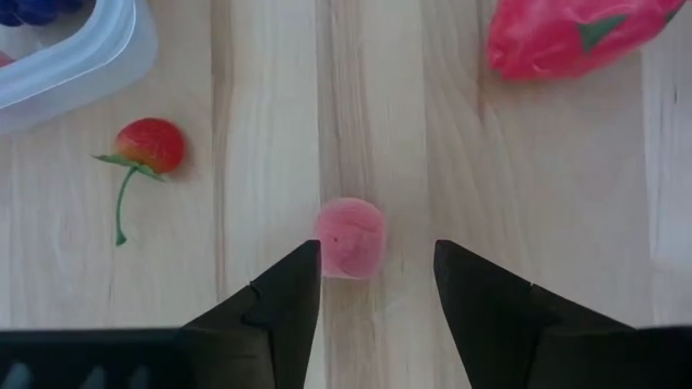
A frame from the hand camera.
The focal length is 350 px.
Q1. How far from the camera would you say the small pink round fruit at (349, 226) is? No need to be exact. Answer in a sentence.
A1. Seen from the camera, the small pink round fruit at (349, 226) lies at a depth of 13 cm.

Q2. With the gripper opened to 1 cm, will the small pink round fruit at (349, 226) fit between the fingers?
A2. no

